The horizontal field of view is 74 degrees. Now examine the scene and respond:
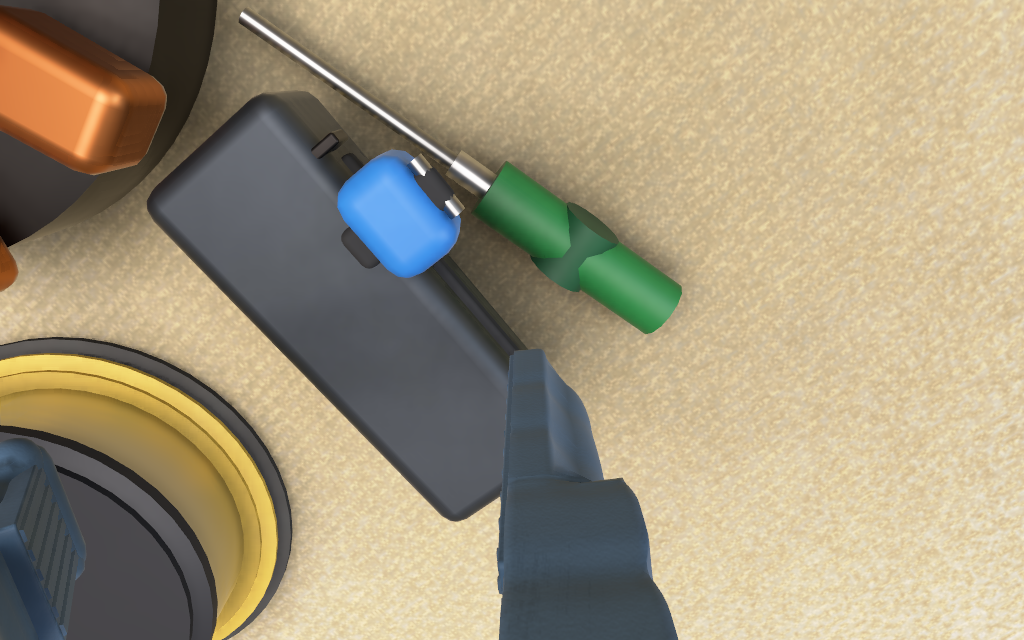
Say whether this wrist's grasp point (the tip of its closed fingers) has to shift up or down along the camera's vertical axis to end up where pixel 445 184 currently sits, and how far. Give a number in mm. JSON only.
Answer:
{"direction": "up", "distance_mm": 65}

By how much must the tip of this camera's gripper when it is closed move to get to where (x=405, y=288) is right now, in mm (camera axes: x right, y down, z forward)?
(-36, -36, 30)

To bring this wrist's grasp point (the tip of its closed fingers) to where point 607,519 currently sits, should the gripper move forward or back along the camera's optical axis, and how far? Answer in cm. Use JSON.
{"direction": "back", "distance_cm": 8.8}

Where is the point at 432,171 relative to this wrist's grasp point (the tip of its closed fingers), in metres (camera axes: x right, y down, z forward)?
(-0.024, -0.068, 0.003)

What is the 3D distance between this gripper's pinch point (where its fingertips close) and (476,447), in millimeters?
56

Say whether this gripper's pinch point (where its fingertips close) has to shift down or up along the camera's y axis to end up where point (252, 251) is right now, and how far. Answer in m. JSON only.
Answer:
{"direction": "up", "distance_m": 0.048}

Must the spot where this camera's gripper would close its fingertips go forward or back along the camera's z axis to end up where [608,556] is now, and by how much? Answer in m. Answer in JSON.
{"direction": "back", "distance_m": 0.095}

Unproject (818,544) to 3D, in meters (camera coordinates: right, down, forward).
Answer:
(0.158, 0.116, 0.348)

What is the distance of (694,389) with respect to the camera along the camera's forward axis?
31.8 cm

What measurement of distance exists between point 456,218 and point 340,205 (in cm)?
3.5

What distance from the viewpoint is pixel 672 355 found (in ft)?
1.022

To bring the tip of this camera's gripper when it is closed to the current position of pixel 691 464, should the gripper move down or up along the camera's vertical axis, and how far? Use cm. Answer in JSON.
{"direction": "down", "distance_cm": 4.5}

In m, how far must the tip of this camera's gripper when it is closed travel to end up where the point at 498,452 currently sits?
0.056

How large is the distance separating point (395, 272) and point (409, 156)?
36mm

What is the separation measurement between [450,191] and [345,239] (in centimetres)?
3.4

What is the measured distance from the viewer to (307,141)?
0.209 meters

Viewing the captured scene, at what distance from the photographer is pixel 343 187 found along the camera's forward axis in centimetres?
19.6

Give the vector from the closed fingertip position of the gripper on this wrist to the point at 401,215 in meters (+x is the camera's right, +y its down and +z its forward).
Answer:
(-0.033, -0.055, 0.002)

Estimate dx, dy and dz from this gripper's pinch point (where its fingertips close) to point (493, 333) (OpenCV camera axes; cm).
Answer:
(-0.8, -2.1, 4.8)

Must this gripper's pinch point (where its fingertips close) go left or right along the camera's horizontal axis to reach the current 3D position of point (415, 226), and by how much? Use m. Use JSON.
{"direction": "left", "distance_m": 0.029}
